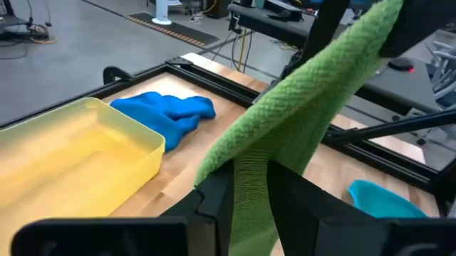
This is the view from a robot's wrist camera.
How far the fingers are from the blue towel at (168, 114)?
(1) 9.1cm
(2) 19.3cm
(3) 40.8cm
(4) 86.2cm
3
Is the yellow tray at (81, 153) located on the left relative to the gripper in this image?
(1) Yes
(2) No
1
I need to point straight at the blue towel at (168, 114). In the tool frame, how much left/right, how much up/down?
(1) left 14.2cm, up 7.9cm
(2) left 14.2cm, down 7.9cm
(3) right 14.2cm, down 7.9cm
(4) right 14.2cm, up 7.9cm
2
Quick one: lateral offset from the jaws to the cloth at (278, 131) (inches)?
Right 0.4in
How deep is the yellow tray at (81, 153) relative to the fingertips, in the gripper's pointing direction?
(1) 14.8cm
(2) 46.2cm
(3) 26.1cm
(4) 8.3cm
3
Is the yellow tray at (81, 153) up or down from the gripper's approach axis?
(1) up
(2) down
2
